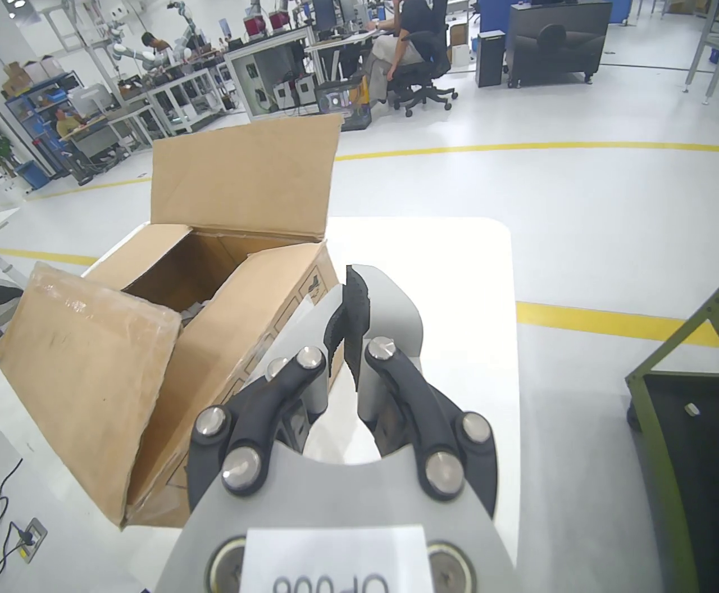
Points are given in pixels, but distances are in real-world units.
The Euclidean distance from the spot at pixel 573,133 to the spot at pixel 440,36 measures 1.48 meters.
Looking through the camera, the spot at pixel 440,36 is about 2.26 meters away.
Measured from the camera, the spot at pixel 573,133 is 1.80 meters away.
